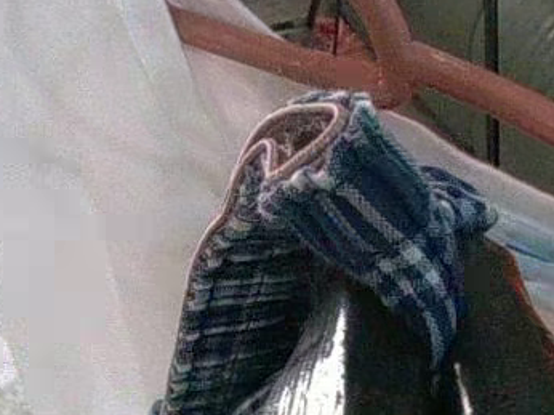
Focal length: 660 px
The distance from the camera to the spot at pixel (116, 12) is 16.3 cm.
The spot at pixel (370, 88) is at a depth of 15.0 cm.
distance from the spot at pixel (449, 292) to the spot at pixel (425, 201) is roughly 1.0 cm
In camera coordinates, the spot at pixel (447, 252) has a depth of 6.5 cm.
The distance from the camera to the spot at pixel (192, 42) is 16.3 cm.
